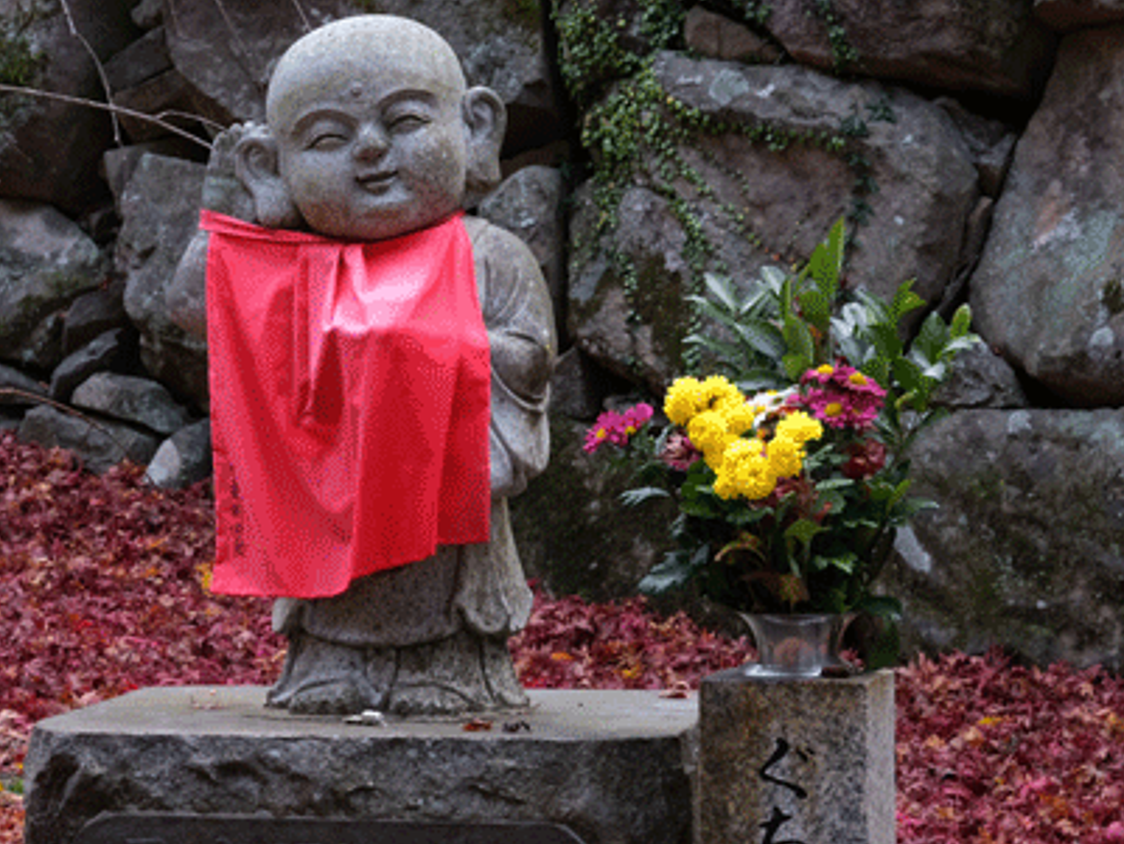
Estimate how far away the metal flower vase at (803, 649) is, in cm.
410.5
